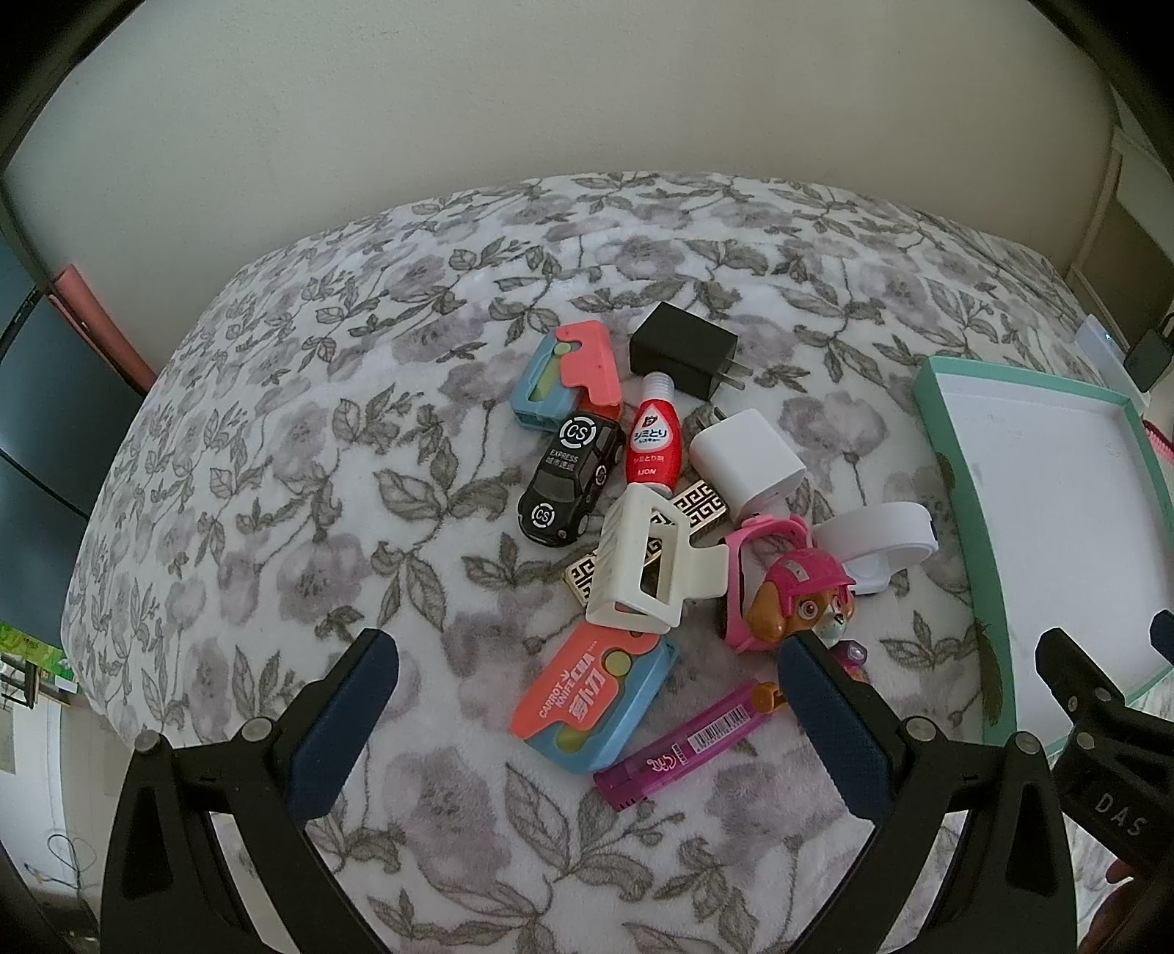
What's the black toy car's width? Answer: 0.031 metres
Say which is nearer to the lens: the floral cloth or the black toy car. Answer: the black toy car
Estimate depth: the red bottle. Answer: 0.208 metres
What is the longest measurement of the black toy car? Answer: 0.066 metres
